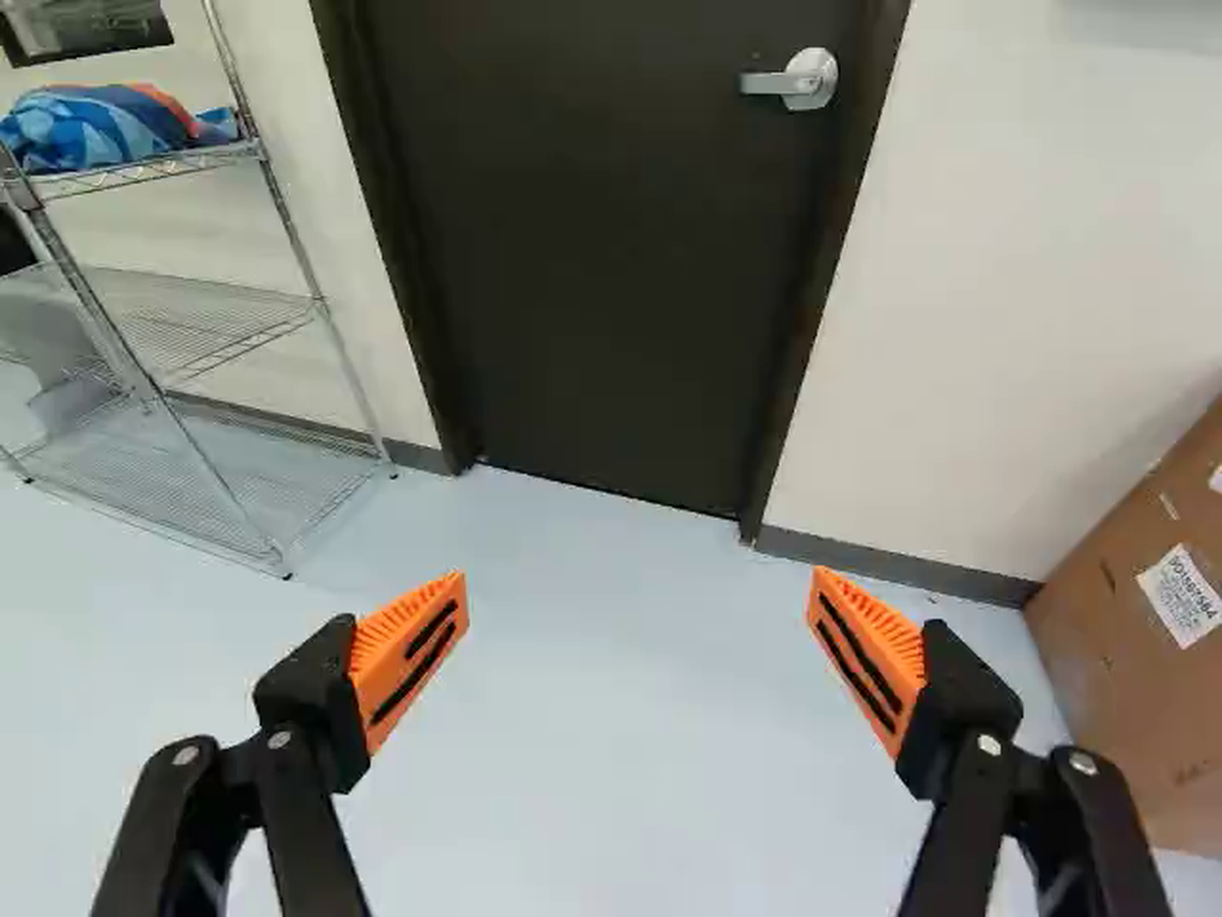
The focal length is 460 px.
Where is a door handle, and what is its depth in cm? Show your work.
Position in the image: (808, 81)
Edge pixels: (739, 79), (837, 79)
Size in pixels = 837 - 739 = 98 px
Real size ~ 14.9 cm
Depth = focal length * real size / size in pixels = 460 * 14.9 / 98 = 69.9 cm
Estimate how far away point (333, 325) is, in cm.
120.7
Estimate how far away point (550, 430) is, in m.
1.365
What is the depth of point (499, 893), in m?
0.723
